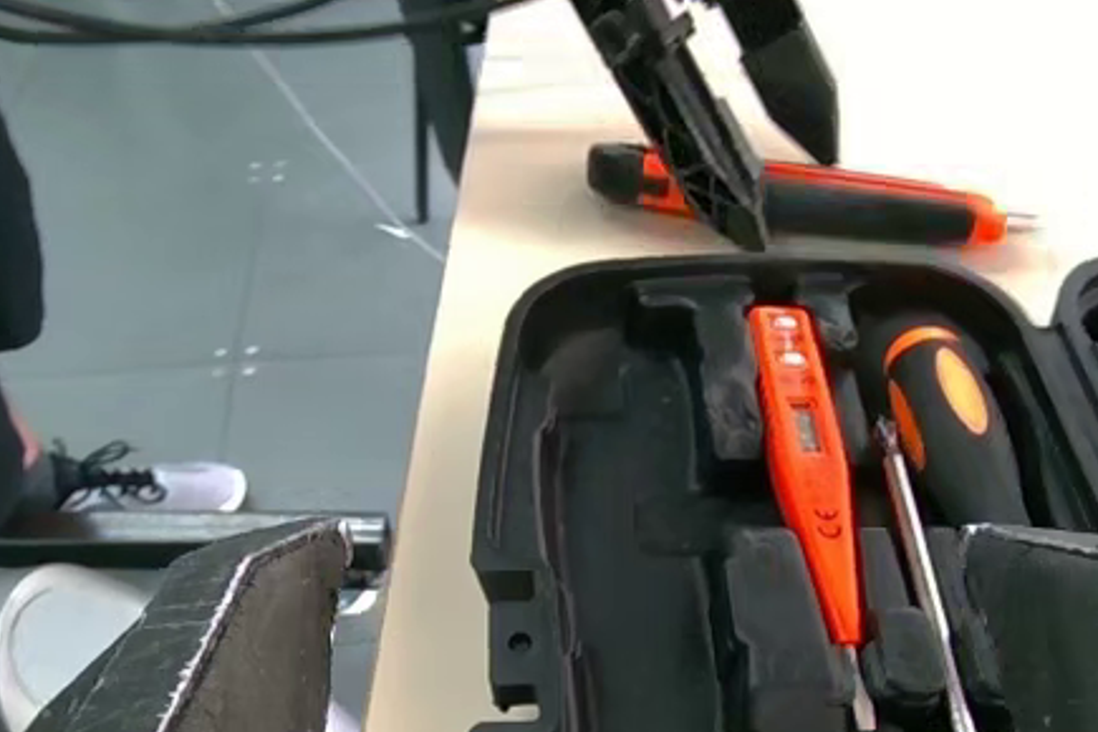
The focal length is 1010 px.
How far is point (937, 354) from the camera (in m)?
0.257
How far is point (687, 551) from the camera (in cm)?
24.1
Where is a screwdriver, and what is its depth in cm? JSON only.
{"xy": [808, 463], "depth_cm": 23.7}
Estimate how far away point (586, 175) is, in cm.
35.0
